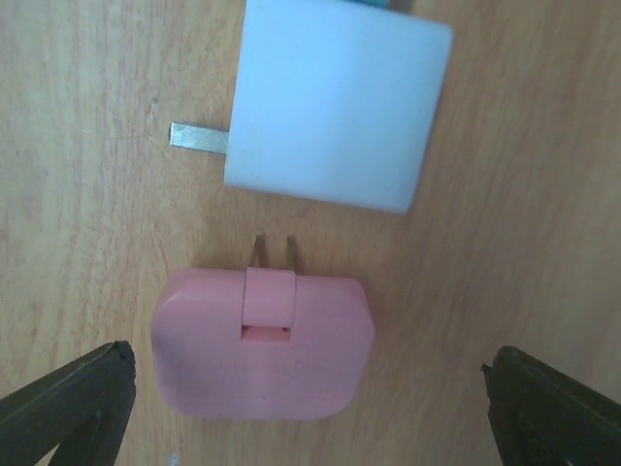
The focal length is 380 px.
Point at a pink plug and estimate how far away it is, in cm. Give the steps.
Position in the image: (263, 350)
Edge pixels: (151, 343), (372, 343)
Span in pixels = 372 - 151 = 221 px
True span ≈ 6.4 cm
Distance = focal length × true span / span in pixels = 380 × 6.4 / 221 = 11.0 cm
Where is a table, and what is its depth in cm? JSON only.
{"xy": [79, 244], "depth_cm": 12.4}
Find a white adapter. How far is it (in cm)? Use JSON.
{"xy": [335, 102], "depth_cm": 9.3}
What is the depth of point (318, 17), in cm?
8.8
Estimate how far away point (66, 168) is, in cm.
11.6
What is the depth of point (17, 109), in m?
0.110
